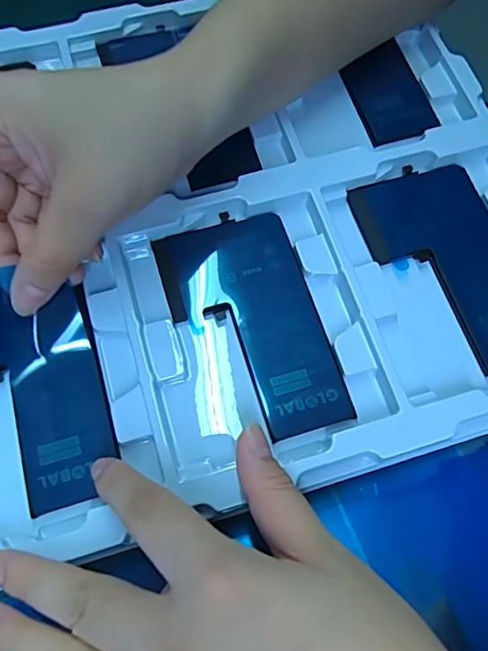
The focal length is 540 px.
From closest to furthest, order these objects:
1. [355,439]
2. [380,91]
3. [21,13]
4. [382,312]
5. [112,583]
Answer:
[112,583]
[355,439]
[382,312]
[380,91]
[21,13]

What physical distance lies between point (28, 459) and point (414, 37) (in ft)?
1.01

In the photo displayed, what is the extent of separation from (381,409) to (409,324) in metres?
0.04

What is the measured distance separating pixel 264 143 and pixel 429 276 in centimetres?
11.1

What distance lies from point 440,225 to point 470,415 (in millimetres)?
98

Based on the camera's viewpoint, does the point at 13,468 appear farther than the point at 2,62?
No

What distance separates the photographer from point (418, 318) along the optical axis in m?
0.26

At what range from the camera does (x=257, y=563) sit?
0.16 meters

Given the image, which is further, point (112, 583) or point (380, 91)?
point (380, 91)

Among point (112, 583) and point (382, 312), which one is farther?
point (382, 312)

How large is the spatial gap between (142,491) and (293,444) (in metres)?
0.07

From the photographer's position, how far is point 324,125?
292 mm

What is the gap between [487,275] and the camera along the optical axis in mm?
262

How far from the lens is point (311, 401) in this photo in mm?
236

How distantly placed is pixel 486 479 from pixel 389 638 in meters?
0.11

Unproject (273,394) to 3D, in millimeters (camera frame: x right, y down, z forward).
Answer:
(13, 30, 237)

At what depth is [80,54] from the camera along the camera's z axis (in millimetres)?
307

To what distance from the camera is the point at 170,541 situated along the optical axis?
17.2 cm

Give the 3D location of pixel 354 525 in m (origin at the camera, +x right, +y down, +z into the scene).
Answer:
(0.047, 0.085, 0.228)

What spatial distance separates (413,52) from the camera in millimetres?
320

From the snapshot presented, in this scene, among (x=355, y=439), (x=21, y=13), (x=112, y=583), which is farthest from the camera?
(x=21, y=13)

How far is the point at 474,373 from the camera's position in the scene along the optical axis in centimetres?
24.6

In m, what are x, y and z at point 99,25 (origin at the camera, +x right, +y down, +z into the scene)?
(-0.082, -0.170, 0.305)
